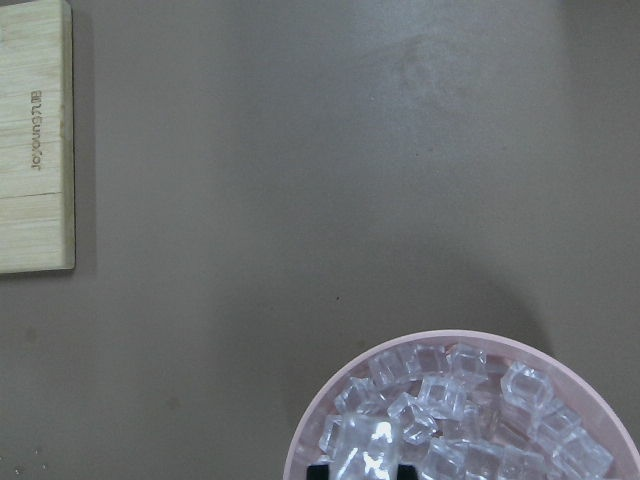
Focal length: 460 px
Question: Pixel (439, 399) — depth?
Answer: I'd estimate 30.1 cm.

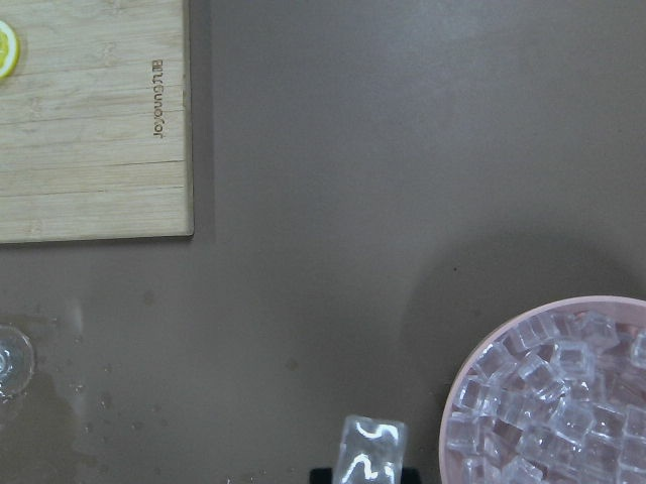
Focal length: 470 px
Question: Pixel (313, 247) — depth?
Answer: I'd estimate 40.7 cm.

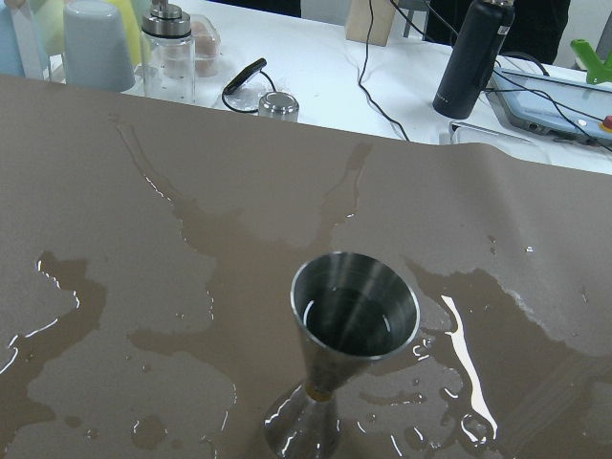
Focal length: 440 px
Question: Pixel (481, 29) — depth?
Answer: I'd estimate 69.0 cm.

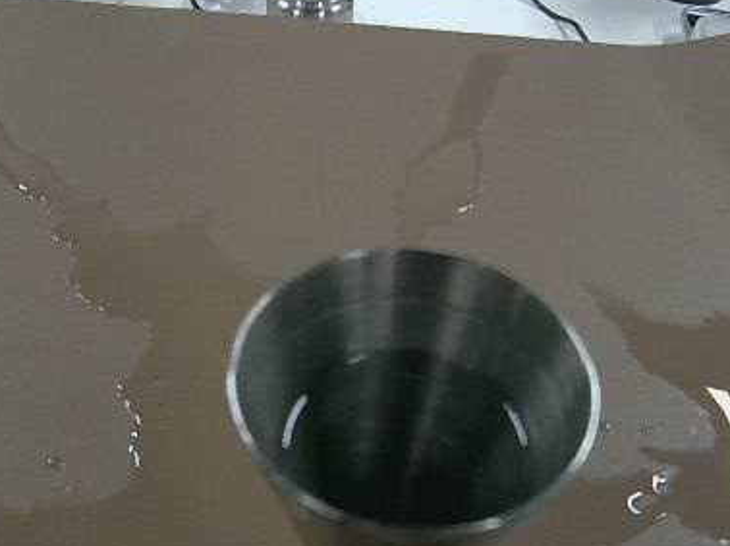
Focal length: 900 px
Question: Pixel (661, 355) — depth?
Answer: I'd estimate 28.1 cm.

